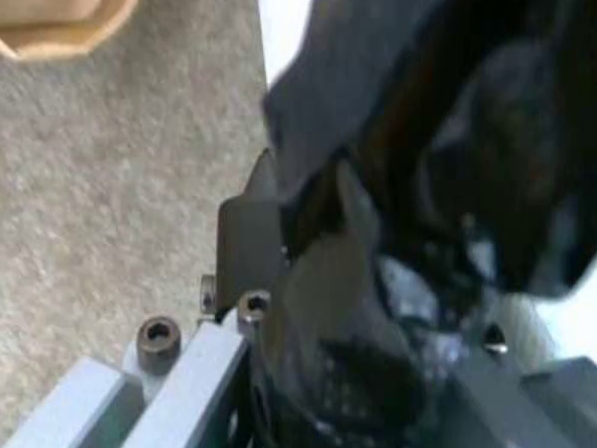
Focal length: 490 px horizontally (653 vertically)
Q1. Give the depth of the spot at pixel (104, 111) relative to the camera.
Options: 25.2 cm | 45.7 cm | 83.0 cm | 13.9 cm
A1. 25.2 cm

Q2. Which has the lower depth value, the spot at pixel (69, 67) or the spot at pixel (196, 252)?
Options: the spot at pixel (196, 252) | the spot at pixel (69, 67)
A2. the spot at pixel (69, 67)

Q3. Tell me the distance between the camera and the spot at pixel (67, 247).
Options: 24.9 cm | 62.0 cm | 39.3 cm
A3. 24.9 cm

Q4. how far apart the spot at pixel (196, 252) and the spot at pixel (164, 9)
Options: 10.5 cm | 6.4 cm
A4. 10.5 cm

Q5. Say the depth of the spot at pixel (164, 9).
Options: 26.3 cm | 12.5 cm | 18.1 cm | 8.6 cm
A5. 26.3 cm

